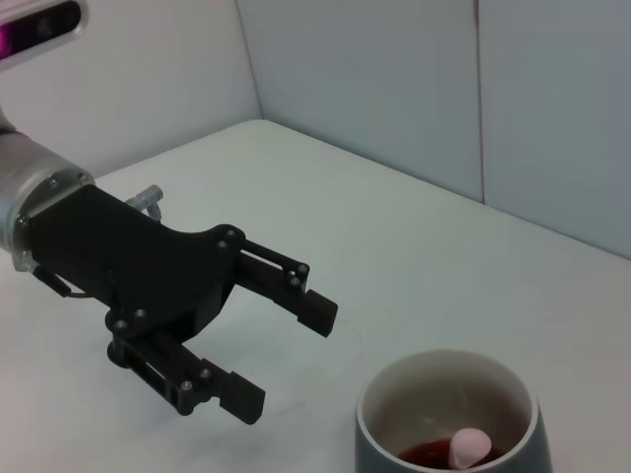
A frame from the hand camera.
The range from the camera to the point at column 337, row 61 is 73.7 cm.
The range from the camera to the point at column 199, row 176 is 80.2 cm.
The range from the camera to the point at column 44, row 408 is 49.2 cm.
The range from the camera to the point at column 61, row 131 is 80.8 cm.
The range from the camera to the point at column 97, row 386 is 50.3 cm.
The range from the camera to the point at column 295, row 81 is 82.7 cm.
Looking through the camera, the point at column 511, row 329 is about 48.6 cm away.
